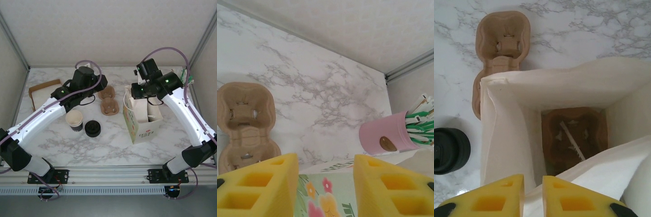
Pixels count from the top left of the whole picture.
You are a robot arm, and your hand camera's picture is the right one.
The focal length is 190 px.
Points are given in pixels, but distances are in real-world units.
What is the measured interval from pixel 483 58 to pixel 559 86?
257 millimetres

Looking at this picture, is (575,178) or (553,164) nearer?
(575,178)

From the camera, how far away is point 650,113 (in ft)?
0.451

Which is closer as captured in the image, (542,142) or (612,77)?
(612,77)

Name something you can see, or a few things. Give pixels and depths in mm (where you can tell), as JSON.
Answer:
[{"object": "paper bag", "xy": [503, 118]}, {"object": "brown carrier", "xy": [574, 133], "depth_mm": 352}, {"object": "bench", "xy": [610, 21], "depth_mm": 383}]

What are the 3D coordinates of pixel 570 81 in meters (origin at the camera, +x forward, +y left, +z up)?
(0.137, -0.019, 0.019)

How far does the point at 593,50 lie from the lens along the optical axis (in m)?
0.381

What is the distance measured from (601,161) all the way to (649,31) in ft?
1.114

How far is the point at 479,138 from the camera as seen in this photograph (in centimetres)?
38.6

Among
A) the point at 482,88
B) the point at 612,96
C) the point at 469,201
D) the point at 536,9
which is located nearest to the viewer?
the point at 469,201

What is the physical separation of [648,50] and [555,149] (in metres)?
0.256

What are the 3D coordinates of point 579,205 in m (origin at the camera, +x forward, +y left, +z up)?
(0.072, -0.014, -0.037)

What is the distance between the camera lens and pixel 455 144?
1.131 ft

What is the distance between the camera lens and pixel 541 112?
0.318 metres

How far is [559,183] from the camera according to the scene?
8.0 cm

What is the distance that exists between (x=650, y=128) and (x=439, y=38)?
457mm

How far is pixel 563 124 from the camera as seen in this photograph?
0.347 metres

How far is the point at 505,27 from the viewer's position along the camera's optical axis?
0.377 metres
